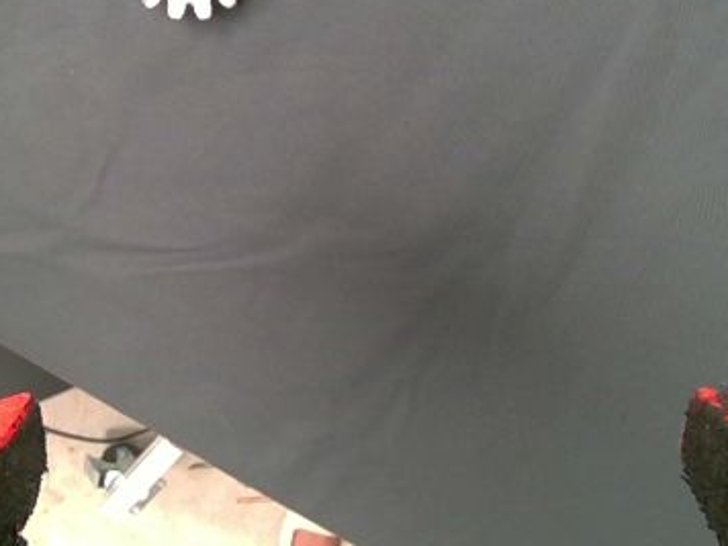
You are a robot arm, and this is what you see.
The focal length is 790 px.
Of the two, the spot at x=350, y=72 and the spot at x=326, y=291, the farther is the spot at x=326, y=291.
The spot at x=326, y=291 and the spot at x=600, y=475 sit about 16.7 centimeters from each other.
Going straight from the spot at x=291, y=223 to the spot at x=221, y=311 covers 5.2 centimeters.
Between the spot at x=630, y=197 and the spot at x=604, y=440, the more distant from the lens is the spot at x=604, y=440.
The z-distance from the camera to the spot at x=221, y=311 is 34.1 centimeters.
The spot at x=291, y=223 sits 32.3 centimeters from the camera.
